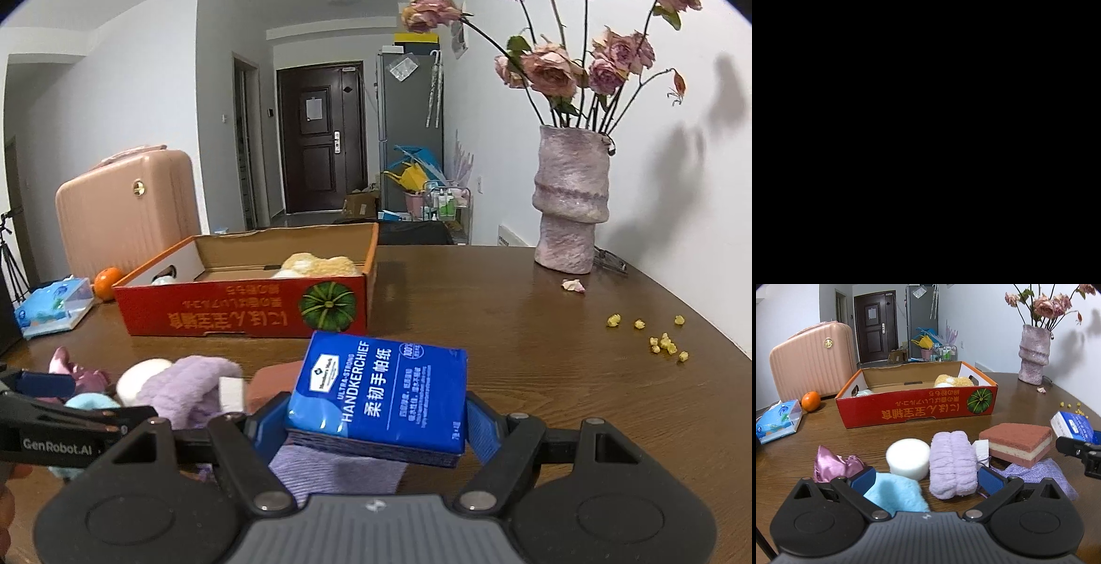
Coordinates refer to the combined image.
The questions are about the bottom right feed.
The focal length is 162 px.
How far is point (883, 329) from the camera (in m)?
3.777
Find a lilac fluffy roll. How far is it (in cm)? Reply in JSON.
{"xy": [953, 467], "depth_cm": 16.9}
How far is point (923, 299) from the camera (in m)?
2.175
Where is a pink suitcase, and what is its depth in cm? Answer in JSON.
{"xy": [812, 359], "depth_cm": 35.7}
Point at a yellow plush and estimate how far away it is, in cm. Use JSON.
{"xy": [953, 381], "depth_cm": 36.4}
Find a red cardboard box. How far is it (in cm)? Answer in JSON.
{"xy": [916, 410], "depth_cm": 30.7}
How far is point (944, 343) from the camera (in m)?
2.077
